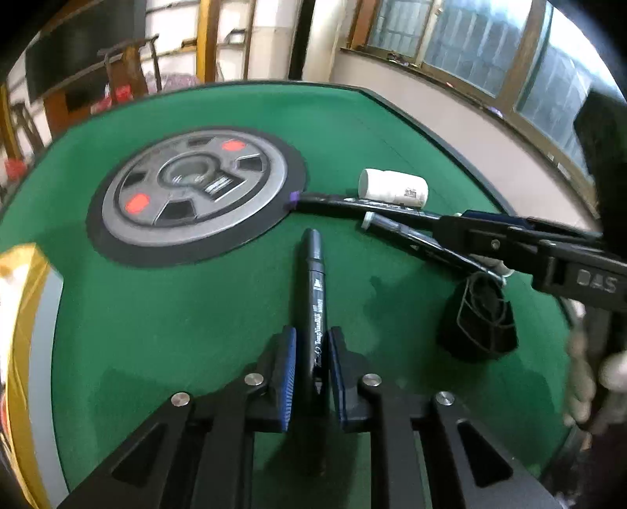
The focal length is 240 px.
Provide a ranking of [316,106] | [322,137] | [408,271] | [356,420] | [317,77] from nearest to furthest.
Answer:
[356,420] → [408,271] → [322,137] → [316,106] → [317,77]

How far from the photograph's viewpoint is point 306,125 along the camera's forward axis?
300 mm

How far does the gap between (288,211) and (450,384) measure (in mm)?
175

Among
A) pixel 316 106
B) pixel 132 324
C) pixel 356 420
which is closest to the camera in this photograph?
pixel 356 420

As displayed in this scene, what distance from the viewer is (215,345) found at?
12.1cm

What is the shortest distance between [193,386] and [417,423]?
107 millimetres

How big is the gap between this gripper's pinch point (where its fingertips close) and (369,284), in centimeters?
5.6

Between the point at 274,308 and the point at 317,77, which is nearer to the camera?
the point at 274,308

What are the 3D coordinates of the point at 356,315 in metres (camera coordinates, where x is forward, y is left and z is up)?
(0.145, -0.029, -0.028)

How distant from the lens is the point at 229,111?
1.013ft

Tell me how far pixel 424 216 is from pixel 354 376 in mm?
164

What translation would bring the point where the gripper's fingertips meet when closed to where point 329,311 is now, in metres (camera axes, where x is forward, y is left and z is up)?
(0.013, -0.012, 0.010)

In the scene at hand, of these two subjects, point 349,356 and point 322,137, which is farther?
point 322,137

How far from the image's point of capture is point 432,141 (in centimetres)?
36.2

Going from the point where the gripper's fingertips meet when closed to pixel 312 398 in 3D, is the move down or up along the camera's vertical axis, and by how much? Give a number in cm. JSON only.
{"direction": "down", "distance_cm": 2.5}

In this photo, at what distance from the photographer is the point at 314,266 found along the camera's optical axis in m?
0.143

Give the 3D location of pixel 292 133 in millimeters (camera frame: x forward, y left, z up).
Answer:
(276, 22, 177)

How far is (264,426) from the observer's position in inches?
2.43

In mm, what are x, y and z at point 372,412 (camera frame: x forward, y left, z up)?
(66, -20, -46)

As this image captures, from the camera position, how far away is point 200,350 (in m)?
0.118

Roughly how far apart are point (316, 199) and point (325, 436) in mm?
163

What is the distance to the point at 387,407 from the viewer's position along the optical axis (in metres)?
0.062

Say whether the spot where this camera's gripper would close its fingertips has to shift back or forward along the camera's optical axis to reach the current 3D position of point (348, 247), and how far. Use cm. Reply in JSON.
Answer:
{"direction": "forward", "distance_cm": 4.5}

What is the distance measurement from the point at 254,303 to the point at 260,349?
0.094ft

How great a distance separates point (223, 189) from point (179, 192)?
0.041 m

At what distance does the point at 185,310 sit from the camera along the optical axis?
5.07 inches

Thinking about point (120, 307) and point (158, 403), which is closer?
point (158, 403)
